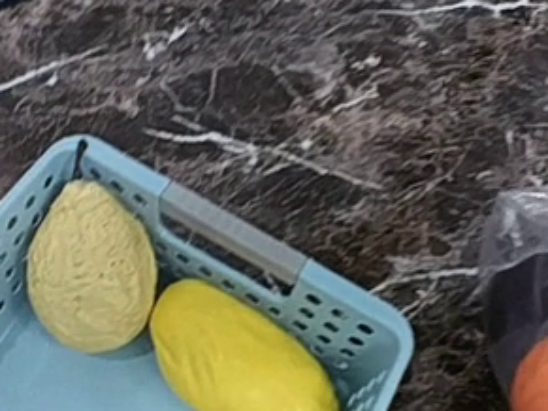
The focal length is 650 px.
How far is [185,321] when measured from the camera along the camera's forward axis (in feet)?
1.046

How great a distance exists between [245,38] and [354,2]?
11.4 cm

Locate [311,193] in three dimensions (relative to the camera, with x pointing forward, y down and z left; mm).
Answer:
(436, -8, -25)

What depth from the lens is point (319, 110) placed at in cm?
47.6

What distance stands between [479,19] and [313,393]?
0.414m

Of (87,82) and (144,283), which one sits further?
(87,82)

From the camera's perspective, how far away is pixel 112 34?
0.486 meters

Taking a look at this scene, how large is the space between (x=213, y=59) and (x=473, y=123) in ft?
0.691

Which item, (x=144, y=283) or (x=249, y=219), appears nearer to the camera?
(x=144, y=283)

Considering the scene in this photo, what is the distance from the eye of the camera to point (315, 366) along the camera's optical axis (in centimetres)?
31.8

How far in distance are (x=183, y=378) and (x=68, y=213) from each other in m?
0.099

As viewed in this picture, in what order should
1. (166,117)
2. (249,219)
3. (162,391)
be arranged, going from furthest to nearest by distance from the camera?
(166,117) > (249,219) > (162,391)

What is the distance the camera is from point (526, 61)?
551 mm

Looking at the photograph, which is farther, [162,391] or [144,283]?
[162,391]

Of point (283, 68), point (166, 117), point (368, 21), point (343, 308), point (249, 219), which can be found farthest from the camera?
point (368, 21)

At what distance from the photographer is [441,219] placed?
1.446 ft

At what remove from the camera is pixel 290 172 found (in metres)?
0.442

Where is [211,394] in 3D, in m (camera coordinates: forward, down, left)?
(0.305, 0.091, 0.032)

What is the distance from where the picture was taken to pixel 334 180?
444mm

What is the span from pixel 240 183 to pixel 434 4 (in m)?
0.280

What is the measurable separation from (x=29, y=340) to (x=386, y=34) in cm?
37.3

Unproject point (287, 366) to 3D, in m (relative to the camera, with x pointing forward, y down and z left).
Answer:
(0.310, 0.079, -0.006)

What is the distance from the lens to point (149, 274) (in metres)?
0.329
